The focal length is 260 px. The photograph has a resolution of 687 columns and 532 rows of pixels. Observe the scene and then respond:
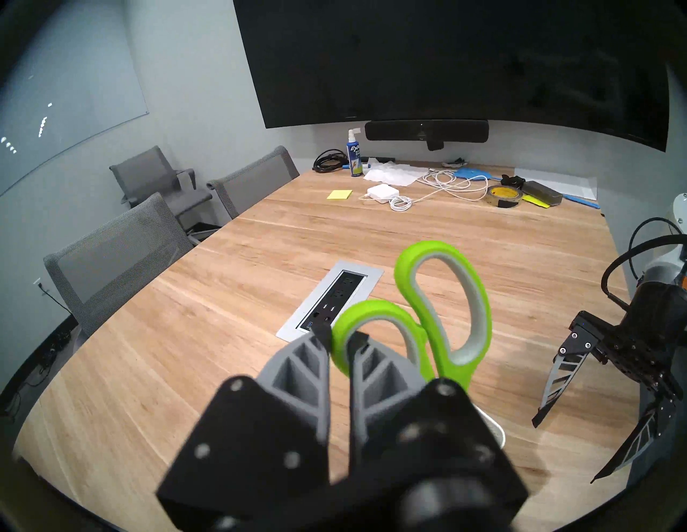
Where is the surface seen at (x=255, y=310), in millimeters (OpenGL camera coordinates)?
(-183, -99, -548)

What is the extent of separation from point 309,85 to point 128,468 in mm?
1308

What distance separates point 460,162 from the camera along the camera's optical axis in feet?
3.374

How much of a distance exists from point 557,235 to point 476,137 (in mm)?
451

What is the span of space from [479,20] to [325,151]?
0.877 m

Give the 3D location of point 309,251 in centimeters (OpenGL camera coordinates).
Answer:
(-8.7, 3.6, -70.1)

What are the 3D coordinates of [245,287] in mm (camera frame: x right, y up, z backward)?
(-229, -56, -614)

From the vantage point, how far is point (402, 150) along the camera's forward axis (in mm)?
1157

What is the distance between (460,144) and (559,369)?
40.91 inches

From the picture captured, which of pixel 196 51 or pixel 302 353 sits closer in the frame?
pixel 302 353

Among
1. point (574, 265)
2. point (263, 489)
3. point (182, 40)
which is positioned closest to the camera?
point (263, 489)

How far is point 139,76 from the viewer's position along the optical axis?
63.70 inches

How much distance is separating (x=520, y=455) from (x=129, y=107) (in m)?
2.795

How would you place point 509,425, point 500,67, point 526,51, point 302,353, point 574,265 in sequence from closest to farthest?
point 302,353 < point 509,425 < point 574,265 < point 526,51 < point 500,67

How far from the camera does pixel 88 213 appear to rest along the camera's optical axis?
164.9 centimetres

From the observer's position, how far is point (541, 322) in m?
0.418

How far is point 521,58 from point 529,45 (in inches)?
1.96

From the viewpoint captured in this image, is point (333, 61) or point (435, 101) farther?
point (333, 61)

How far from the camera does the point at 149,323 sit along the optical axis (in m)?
0.561

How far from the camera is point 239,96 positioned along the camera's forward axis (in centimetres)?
134.8

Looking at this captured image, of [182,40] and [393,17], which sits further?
[182,40]

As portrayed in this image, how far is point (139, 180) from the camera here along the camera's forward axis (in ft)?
5.997

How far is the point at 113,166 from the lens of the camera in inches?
66.19
